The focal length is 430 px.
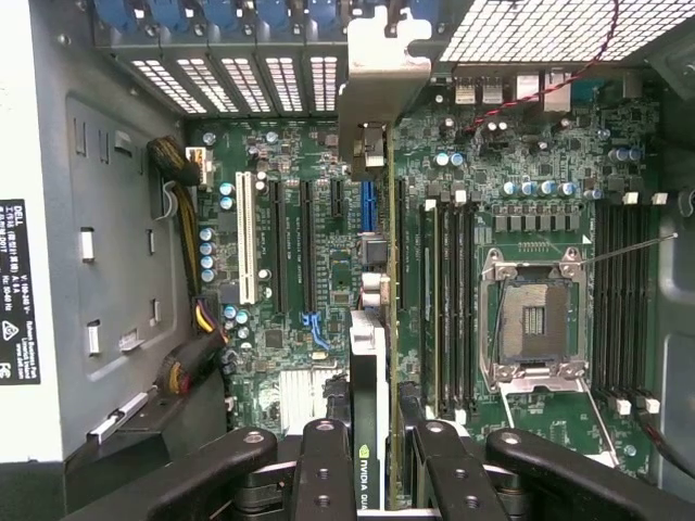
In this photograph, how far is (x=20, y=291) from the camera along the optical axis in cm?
14.6

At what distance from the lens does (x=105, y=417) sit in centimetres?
18.0

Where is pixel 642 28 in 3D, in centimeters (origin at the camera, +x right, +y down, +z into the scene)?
(15.0, -12.1, 21.5)

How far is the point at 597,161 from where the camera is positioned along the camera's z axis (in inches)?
11.63

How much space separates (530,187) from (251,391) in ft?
0.776

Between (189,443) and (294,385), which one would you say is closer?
(189,443)

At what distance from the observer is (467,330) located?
0.298 metres

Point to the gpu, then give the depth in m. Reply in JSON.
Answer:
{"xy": [369, 370], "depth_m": 0.132}

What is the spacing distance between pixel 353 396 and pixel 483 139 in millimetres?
221

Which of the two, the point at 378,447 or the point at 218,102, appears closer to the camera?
the point at 378,447

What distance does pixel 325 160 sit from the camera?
11.37 inches

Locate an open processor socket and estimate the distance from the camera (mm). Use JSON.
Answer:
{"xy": [534, 319], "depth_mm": 300}

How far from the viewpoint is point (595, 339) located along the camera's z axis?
0.986ft

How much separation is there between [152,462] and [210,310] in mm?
107

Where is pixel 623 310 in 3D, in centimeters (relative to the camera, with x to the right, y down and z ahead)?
(19.6, 3.2, 30.0)

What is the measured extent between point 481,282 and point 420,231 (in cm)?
5.6

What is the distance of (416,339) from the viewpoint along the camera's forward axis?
298mm

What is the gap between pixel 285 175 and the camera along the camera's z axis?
288 millimetres

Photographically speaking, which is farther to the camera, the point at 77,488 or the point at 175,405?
the point at 175,405
